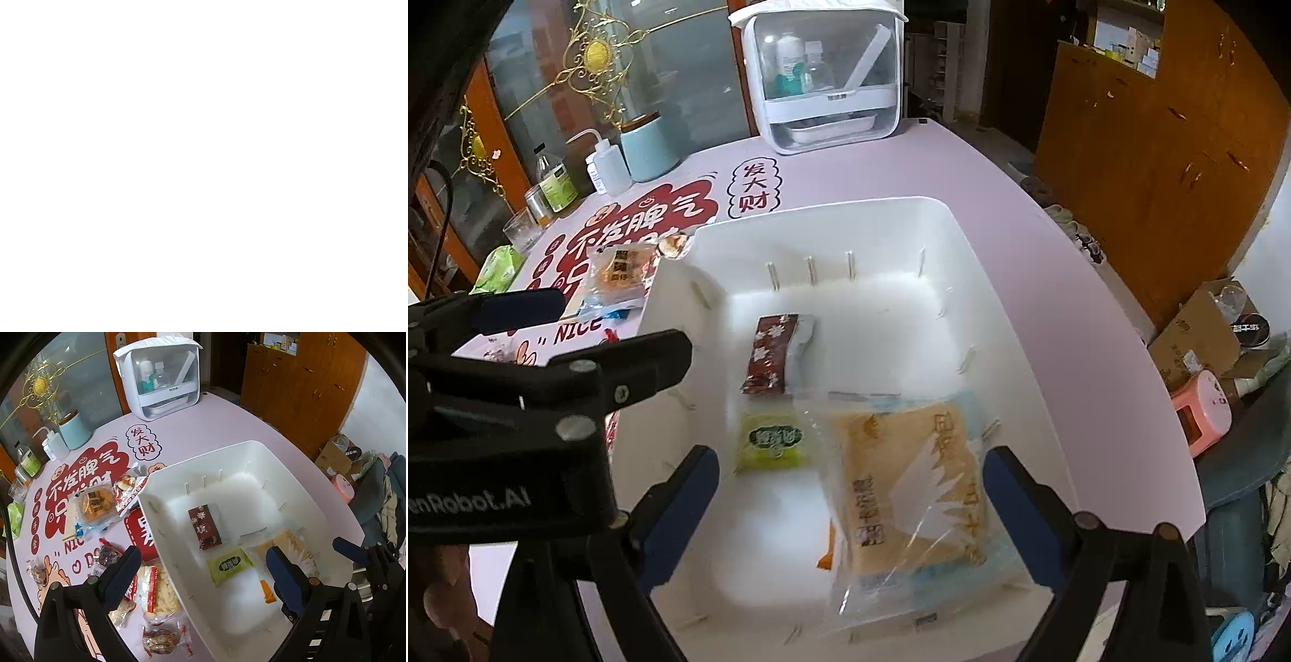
Q: For the log: distance between the biscuit pack near (98, 502) and the white bin near (254, 446)? A rough figure will do.
A: Roughly 33 cm.
Q: Tell me the distance between the green packet near (230, 565) and the pink table near (215, 421). A rough figure will do.
A: Roughly 45 cm.
Q: In this picture, how far from the camera is the green packet near (230, 565)? A rough figure will do.
A: Roughly 24 cm.
Q: Would you say the dark red packet near (205, 526) or the pink table near (215, 421) is farther from the camera?
A: The pink table.
Q: please estimate depth for the biscuit pack near (98, 502)
A rough figure will do.
A: Roughly 26 cm.
